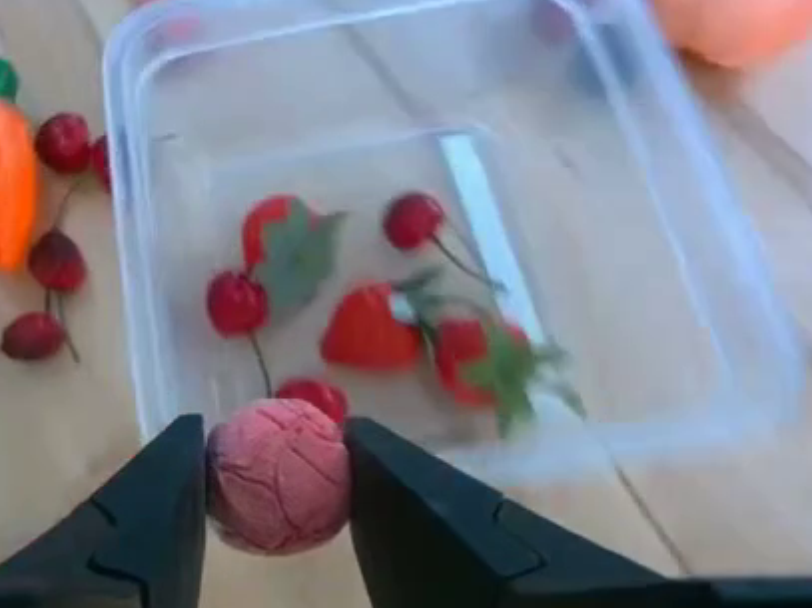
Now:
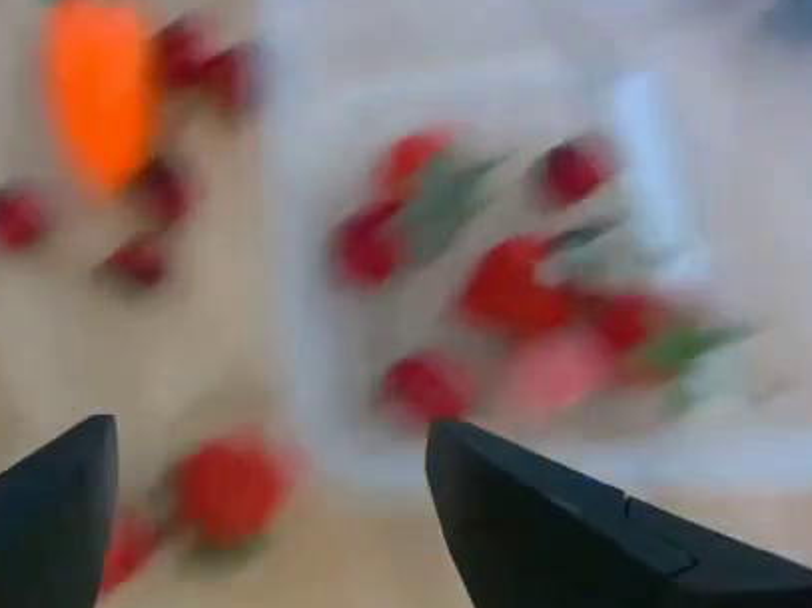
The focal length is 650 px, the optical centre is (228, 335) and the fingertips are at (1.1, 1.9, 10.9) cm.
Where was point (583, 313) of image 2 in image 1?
[427, 347]
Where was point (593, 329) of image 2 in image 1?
[436, 361]
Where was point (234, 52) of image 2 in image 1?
[106, 142]
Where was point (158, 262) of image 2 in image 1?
[55, 329]
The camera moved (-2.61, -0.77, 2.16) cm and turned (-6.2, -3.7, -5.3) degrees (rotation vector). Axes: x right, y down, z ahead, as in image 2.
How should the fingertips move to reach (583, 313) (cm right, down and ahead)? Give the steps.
Match in image 1: (427, 347)
Lens distortion: small
Without the rotation = (427, 347) rotated by (6.2, 3.7, 5.3) degrees = (476, 297)
Shift in x = 476 − 583 = -107 px
Pixels from centre = 476 − 228 = 248 px
Depth = (focal length × move right − pixels from centre × move ahead) ÷ shift = (650 × (-2.61) − 248 × 2.16) ÷ (-107) = (-1696.5 − 535.68) ÷ (-107) = -2232.18 ÷ (-107) = 20.9 cm
Right of the camera = (x − centre x) × depth ÷ focal length = (583 − 228) × 20.9 ÷ 650 = 11.4 cm
Down from the camera = (y − centre y) × depth ÷ focal length = (313 − 335) × 20.9 ÷ 650 = -0.7 cm
From the fingertips = (right, down, depth) − fingertips = (11.4, -0.7, 20.9) − (1.1, 1.9, 10.9) = (10.3, -2.6, 10.0) cm
Would closing now pinch that exact spot? no
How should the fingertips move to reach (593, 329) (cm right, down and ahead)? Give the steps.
Match in image 1: (436, 361)
Lens distortion: small
Without the rotation = (436, 361) rotated by (6.2, 3.7, 5.3) degrees = (483, 312)
Shift in x = 483 − 593 = -110 px
Pixels from centre = 483 − 228 = 255 px
Depth = (focal length × move right − pixels from centre × move ahead) ÷ shift = (650 × (-2.61) − 255 × 2.16) ÷ (-110) = (-1696.5 − 550.8) ÷ (-110) = -2247.3 ÷ (-110) = 20.4 cm
Right of the camera = (x − centre x) × depth ÷ focal length = (593 − 228) × 20.4 ÷ 650 = 11.5 cm
Down from the camera = (y − centre y) × depth ÷ focal length = (329 − 335) × 20.4 ÷ 650 = -0.2 cm
From the fingertips = (right, down, depth) − fingertips = (11.5, -0.2, 20.4) − (1.1, 1.9, 10.9) = (10.4, -2.1, 9.5) cm
Would closing now pinch that exact spot? no
